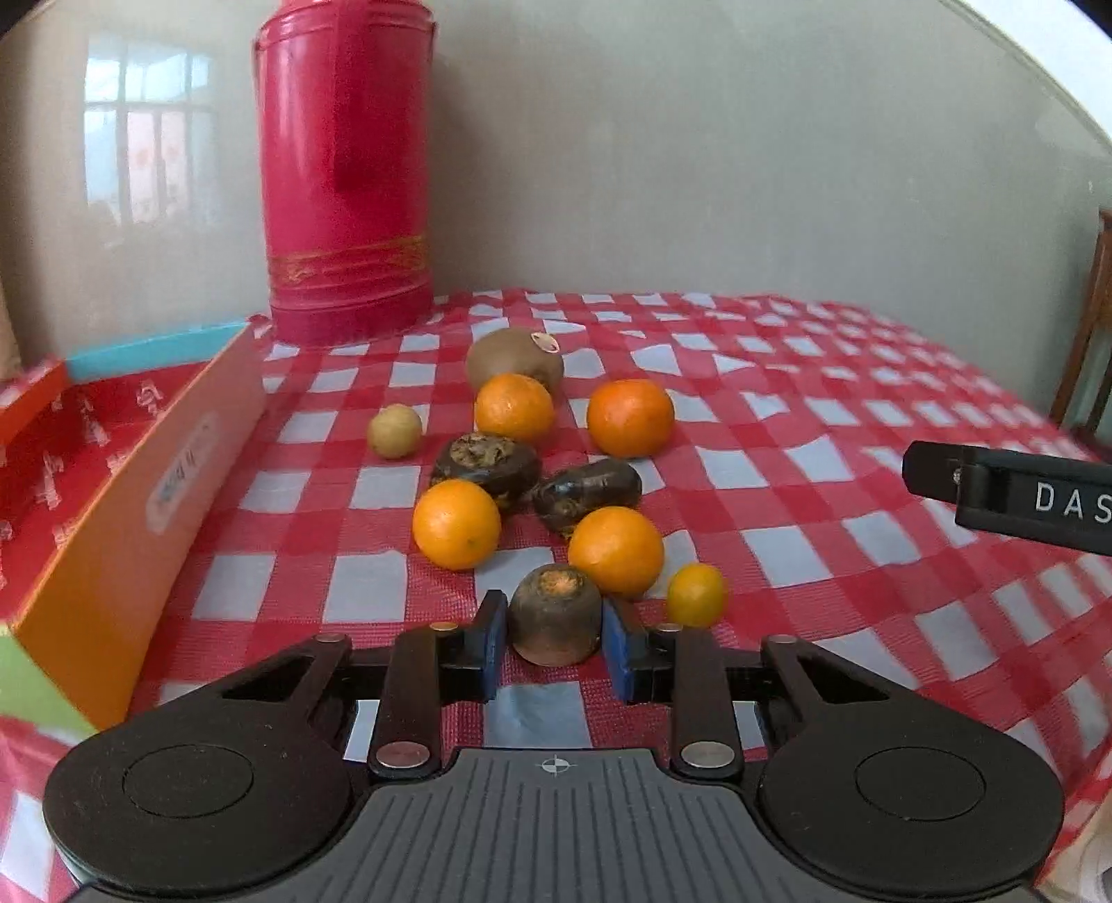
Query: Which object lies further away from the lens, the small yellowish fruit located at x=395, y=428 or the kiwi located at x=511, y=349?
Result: the kiwi
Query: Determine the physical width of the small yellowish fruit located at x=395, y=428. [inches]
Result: ~1.0 in
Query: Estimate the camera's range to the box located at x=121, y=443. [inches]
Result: ~9.4 in
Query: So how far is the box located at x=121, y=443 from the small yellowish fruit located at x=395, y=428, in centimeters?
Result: ~19.8 cm
